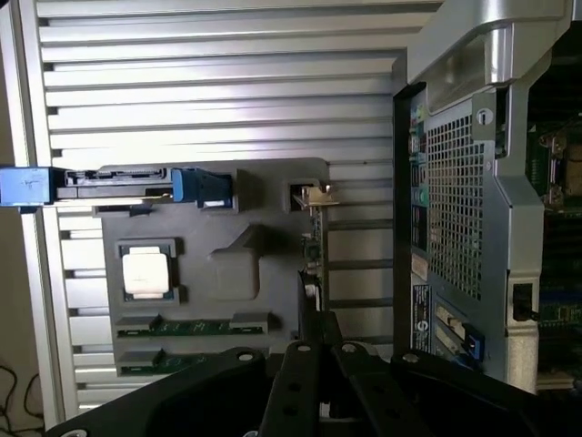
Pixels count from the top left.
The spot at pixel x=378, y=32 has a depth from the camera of 32.6 cm.
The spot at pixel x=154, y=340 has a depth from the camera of 35.3 cm.
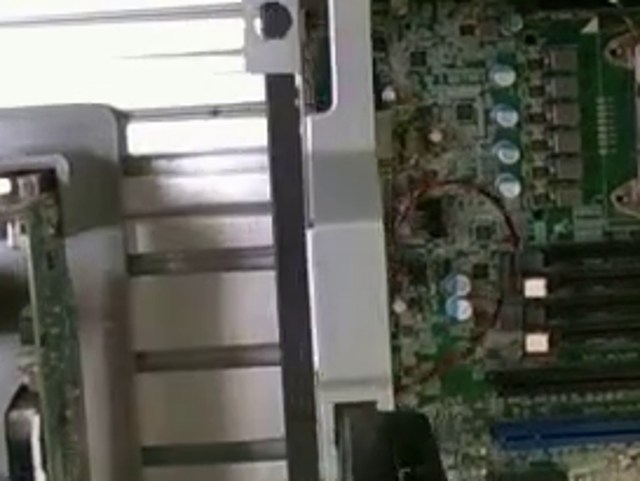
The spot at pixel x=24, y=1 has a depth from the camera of 36.4 cm.
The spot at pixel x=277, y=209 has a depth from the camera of 35.4 cm.
